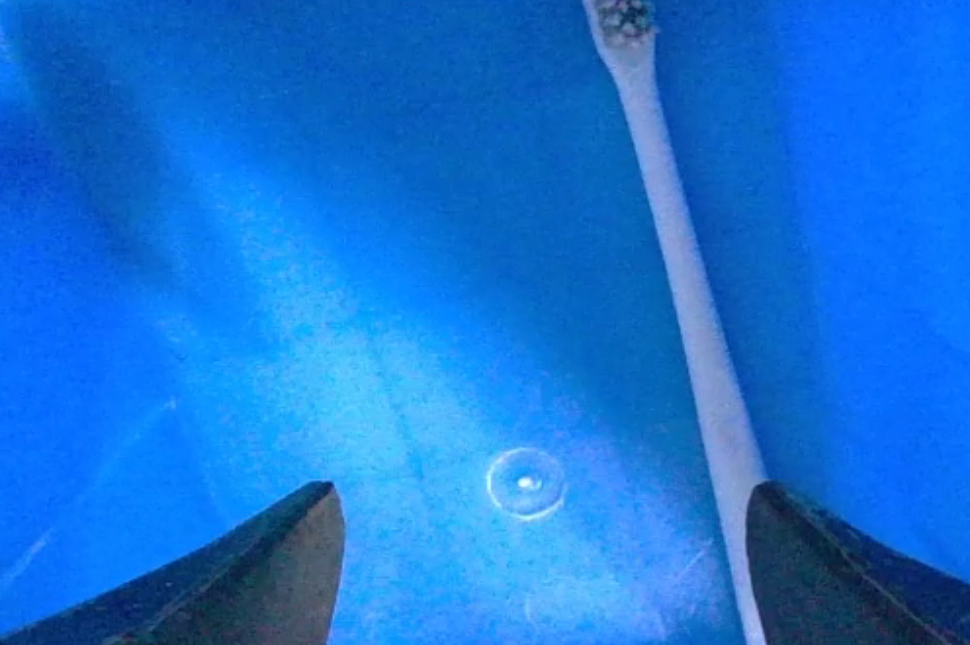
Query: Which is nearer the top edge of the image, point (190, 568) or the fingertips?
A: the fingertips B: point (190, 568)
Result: A
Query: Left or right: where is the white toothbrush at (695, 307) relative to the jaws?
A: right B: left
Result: A
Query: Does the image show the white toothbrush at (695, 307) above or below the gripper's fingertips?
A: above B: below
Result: A
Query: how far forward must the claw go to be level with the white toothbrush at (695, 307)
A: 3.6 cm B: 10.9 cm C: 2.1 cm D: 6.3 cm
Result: A
